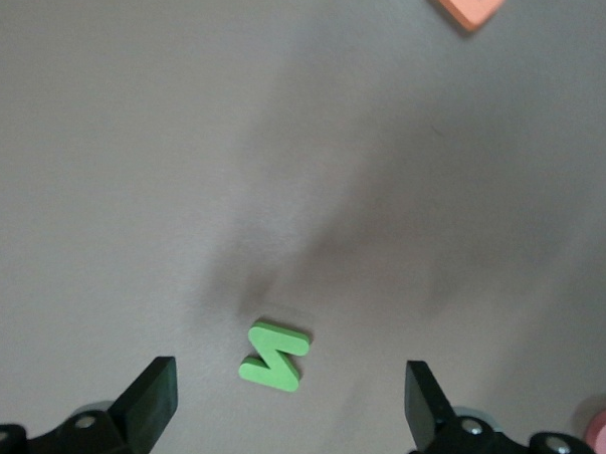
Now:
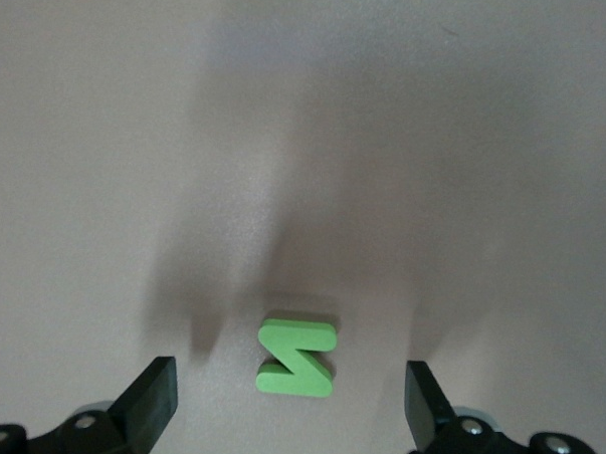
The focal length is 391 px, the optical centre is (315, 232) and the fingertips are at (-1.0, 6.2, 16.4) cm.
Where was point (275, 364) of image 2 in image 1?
[257, 359]
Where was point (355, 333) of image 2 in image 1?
[324, 345]
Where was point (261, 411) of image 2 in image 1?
[238, 394]
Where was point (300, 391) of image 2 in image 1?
[273, 383]
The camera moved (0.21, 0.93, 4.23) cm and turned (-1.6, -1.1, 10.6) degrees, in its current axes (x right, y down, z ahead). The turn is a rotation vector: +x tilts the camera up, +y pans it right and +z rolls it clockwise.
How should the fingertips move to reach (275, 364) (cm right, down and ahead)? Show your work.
Match in image 1: (257, 359)
Lens distortion: small, but the shift is too small to rely on once the turn is undone
Depth ~ 16.6 cm
Right of the camera = (x - centre x) * depth / focal length = (275 - 315) * 16.6 / 391 = -1.7 cm
Down from the camera = (y - centre y) * depth / focal length = (364 - 232) * 16.6 / 391 = 5.6 cm
From the fingertips = (right, down, depth) - fingertips = (-1.7, 5.6, 16.6) - (-1.0, 6.2, 16.4) = (-0.7, -0.6, 0.2) cm
Between the fingers? yes
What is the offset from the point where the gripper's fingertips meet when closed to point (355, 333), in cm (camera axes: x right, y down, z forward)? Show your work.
Match in image 1: (324, 345)
Lens distortion: small
With the camera's turn undone = (324, 345) rotated by (1.6, 1.1, -10.6) degrees = (351, 329)
Shift in x = 351 - 355 = -4 px, too small to triangulate
Depth ~ 16.3 cm
Right of the camera = (x - centre x) * depth / focal length = (355 - 315) * 16.3 / 391 = 1.7 cm
Down from the camera = (y - centre y) * depth / focal length = (333 - 232) * 16.3 / 391 = 4.2 cm
From the fingertips = (right, down, depth) - fingertips = (1.7, 4.2, 16.3) - (-1.0, 6.2, 16.4) = (2.7, -2.0, -0.1) cm
Between the fingers? no
